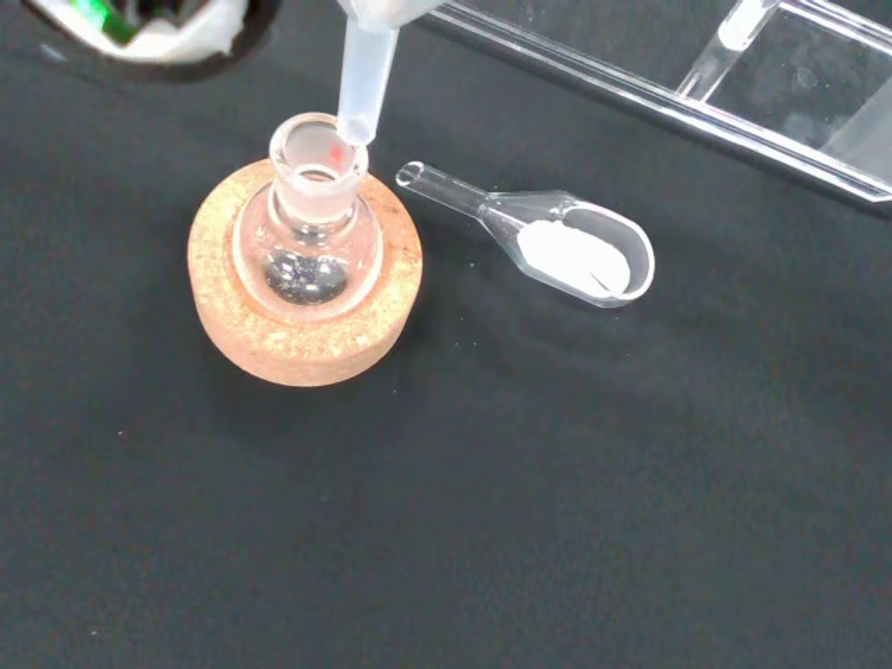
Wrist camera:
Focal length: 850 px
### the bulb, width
roughly 4.5 centimetres

